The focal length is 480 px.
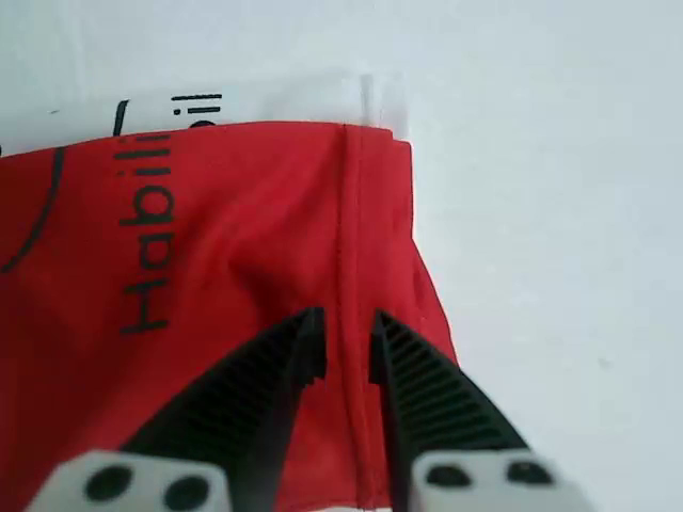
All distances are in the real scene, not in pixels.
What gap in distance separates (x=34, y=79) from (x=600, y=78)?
0.781ft

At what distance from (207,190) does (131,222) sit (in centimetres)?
2.5

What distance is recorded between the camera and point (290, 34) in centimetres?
20.0

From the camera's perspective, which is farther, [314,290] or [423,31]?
[423,31]

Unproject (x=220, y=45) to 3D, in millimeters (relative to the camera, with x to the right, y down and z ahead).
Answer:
(-54, -86, 197)

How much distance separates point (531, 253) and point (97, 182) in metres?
0.173

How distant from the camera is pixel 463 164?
209mm

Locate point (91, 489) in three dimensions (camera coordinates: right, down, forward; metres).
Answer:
(-0.038, 0.034, 0.070)

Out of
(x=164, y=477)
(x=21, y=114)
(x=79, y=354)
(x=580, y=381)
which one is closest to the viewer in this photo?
(x=164, y=477)

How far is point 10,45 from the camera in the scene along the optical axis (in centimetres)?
18.9

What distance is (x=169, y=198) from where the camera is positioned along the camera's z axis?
6.02 inches

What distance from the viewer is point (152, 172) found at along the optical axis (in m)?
0.153

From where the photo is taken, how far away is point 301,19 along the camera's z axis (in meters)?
0.200

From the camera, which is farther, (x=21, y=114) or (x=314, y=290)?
(x=21, y=114)

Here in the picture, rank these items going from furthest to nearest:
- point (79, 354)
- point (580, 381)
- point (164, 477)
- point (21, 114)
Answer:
point (580, 381) → point (21, 114) → point (79, 354) → point (164, 477)

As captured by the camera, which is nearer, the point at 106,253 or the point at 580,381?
the point at 106,253

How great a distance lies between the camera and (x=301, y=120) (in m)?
0.173

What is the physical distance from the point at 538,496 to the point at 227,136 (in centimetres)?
13.3

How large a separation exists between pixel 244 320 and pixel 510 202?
12.8 cm

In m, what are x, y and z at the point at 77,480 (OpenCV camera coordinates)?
(-0.040, 0.033, 0.071)

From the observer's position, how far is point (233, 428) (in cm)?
8.8

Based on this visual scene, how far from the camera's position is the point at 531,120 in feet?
0.696

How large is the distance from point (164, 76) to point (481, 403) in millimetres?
174
